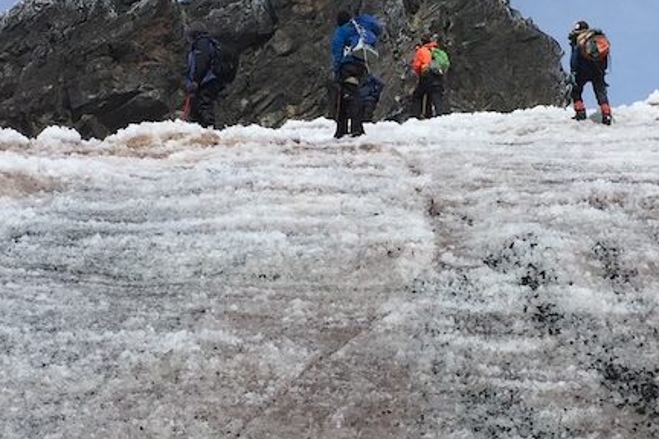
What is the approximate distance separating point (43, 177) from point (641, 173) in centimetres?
687

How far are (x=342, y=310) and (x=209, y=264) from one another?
1531 millimetres

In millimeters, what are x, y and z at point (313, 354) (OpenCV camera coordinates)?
(-120, 1058, 8005)

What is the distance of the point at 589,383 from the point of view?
7394 millimetres

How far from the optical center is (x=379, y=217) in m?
10.4

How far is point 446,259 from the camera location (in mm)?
9409

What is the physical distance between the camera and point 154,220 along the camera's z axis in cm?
1062

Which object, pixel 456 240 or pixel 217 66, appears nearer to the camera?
pixel 456 240

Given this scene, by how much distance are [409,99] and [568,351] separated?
36.8 m

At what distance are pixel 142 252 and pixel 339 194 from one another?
2323 mm

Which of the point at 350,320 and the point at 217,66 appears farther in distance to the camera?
the point at 217,66

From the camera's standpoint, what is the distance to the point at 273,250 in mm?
9691

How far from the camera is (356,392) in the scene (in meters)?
7.50

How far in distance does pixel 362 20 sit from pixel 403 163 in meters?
7.13

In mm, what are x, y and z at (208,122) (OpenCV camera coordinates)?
(-2882, -2333, 25345)

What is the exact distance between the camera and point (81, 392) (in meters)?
7.63

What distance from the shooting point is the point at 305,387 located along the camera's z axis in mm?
7578

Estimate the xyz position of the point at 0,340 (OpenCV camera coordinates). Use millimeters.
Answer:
(-2494, 938, 8183)

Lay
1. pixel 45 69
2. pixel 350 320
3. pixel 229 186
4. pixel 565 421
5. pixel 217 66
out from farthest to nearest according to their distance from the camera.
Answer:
1. pixel 45 69
2. pixel 217 66
3. pixel 229 186
4. pixel 350 320
5. pixel 565 421

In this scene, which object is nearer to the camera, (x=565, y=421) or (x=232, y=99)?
(x=565, y=421)

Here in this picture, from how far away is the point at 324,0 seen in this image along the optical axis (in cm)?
5039

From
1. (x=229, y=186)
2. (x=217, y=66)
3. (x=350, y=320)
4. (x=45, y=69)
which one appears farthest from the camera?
(x=45, y=69)

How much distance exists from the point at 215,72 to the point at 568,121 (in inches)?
347
